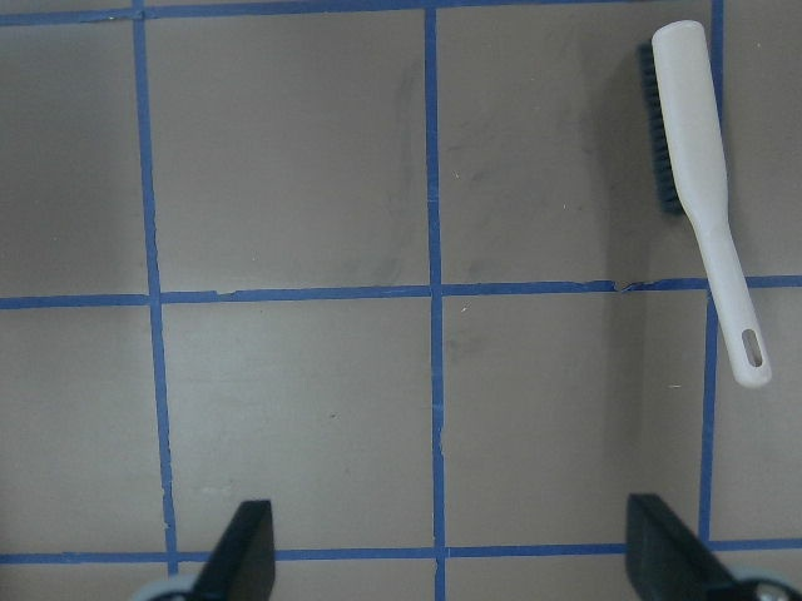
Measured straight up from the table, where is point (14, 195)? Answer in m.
Its height is 0.000 m.
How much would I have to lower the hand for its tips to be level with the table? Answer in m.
I'd estimate 0.349 m.
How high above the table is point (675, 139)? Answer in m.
Its height is 0.044 m.
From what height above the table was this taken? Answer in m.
It's 0.501 m up.
